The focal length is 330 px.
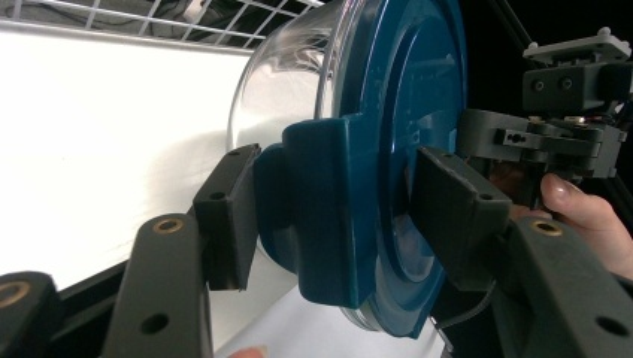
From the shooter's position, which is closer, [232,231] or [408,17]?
[232,231]

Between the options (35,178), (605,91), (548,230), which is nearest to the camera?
(548,230)

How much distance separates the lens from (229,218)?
0.077m

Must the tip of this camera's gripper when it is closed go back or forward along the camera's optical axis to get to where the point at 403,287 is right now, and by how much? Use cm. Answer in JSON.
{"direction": "forward", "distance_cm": 3.0}

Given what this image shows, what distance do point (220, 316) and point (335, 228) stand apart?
0.953 ft

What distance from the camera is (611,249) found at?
0.244 metres

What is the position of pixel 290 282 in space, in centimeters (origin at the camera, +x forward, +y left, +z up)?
(41.3, 3.3, -13.2)

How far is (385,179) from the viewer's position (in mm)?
101

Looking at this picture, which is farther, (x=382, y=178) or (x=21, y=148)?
(x=21, y=148)

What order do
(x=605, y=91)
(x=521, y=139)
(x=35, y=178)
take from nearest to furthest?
(x=521, y=139)
(x=605, y=91)
(x=35, y=178)

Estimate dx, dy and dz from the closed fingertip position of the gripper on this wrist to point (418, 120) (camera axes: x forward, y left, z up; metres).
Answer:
(0.026, -0.038, 0.020)

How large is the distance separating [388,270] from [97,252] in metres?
0.255

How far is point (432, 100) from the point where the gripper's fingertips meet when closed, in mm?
74

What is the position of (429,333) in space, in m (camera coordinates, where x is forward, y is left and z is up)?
(0.566, -0.198, -0.271)

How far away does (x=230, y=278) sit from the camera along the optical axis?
0.082 meters

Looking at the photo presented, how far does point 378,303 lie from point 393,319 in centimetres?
2.2

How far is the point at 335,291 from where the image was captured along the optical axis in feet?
0.313

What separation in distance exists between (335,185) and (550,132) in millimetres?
151

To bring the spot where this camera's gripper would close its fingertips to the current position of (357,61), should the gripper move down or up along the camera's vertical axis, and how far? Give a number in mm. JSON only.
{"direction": "up", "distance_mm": 29}

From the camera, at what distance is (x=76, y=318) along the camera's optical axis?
62 mm

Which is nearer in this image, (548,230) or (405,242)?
(548,230)

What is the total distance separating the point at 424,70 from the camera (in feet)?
0.452

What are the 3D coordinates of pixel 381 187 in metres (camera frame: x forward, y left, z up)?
(0.101, -0.020, -0.002)

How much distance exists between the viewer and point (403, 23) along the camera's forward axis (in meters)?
0.108

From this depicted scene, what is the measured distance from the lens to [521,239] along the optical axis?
7.0cm

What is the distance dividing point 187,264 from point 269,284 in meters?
0.347

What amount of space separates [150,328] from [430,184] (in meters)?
0.082
